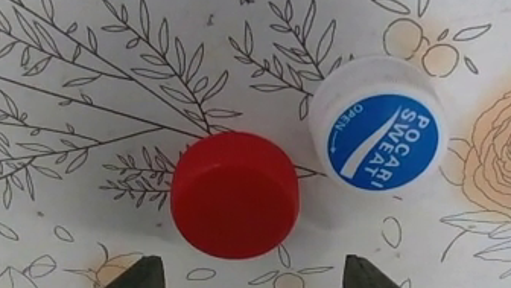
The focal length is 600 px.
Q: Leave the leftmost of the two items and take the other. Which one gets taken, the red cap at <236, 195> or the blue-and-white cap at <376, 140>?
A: the blue-and-white cap
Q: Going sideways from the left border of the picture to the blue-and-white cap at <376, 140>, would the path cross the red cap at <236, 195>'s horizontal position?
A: yes
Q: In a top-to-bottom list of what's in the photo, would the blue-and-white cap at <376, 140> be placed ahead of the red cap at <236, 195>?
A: yes
